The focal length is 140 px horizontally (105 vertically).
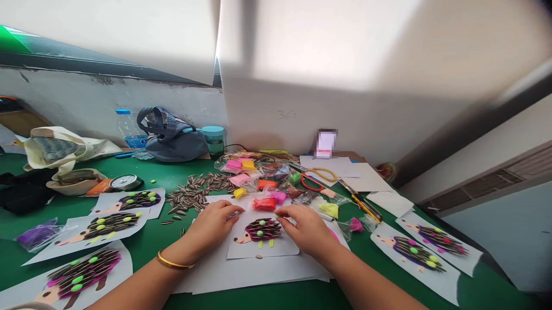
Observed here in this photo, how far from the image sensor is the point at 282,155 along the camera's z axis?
0.634m

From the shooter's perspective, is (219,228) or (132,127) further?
(132,127)

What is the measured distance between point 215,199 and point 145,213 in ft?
0.539

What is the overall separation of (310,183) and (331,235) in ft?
0.860

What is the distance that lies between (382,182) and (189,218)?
24.76 inches

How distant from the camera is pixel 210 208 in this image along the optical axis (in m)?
0.324

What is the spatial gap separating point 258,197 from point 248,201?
33 millimetres

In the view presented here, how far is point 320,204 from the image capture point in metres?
0.389

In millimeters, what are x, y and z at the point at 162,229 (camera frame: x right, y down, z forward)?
(-252, 223, 322)

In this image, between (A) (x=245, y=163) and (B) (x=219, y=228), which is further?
(A) (x=245, y=163)

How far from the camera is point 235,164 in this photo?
47.4 centimetres

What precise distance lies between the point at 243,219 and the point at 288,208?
0.138 m

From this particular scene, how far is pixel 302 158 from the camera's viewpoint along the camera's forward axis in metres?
0.618

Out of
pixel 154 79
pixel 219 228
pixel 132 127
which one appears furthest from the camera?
pixel 132 127

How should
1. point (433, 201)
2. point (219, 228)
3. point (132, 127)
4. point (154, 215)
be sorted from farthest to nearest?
point (433, 201), point (132, 127), point (154, 215), point (219, 228)

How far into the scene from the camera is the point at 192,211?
0.361 meters

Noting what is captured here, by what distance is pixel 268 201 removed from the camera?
386 millimetres

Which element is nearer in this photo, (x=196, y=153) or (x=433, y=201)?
(x=196, y=153)

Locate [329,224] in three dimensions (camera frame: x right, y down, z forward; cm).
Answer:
(15.3, 23.3, 35.5)

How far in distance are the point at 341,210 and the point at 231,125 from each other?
0.548 metres

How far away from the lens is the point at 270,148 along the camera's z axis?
0.644 m

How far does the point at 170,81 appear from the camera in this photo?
0.417 metres

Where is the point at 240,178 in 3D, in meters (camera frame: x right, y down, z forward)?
(-0.100, 0.092, 0.459)
